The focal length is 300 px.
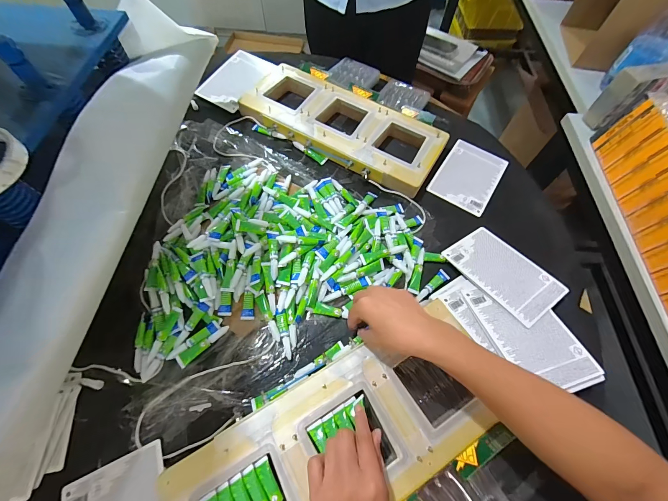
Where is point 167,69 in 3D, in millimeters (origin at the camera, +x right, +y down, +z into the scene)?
(-255, -277, 458)

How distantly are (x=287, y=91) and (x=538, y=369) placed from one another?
73.4 cm

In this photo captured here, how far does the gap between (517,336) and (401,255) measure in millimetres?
205

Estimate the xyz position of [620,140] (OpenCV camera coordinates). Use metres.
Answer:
(0.572, -0.219, 0.599)

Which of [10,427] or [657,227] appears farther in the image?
[657,227]

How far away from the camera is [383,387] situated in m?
0.397

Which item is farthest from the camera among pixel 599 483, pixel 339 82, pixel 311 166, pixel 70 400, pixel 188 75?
pixel 339 82

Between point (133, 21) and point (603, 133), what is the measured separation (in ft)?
2.939

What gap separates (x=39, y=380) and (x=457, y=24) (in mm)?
2623

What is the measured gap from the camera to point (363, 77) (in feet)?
2.325

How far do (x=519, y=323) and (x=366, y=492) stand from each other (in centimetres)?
31.5

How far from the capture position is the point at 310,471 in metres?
0.308

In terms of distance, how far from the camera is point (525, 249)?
571mm

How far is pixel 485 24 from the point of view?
1.887m

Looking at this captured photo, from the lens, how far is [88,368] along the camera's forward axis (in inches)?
16.84

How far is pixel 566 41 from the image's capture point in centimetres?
84.4

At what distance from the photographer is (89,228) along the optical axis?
0.343m

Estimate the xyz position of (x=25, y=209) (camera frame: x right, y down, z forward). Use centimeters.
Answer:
(-35.5, -4.7, 34.4)

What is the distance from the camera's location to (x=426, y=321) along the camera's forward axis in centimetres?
33.8

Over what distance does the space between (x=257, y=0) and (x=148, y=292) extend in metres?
2.254

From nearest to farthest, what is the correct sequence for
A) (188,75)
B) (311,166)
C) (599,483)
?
(599,483), (188,75), (311,166)

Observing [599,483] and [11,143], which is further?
[11,143]

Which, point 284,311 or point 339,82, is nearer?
point 284,311
